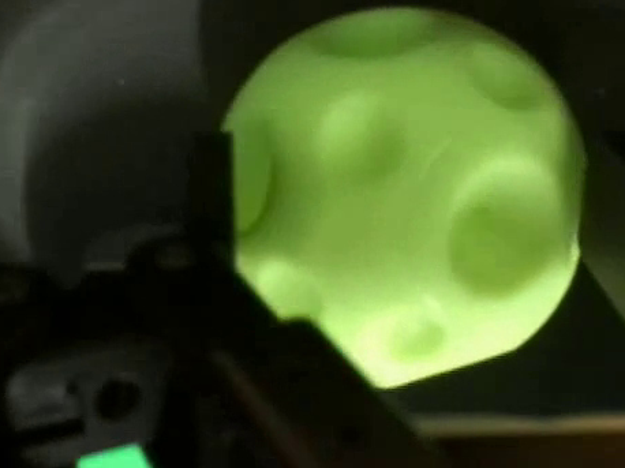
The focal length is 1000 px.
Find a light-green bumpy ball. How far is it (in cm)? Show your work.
Pixel: (407, 193)
Edge pixels: (392, 7), (426, 378)
Apparent size = sqrt((426 - 392)**2 + (378 - 7)**2) = 373 px
Actual size ~ 5.9 cm
Depth = focal length * actual size / apparent size = 1000 * 5.9 / 373 = 15.8 cm
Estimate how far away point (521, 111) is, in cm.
15.3
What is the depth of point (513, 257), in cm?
15.5
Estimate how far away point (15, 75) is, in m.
0.19
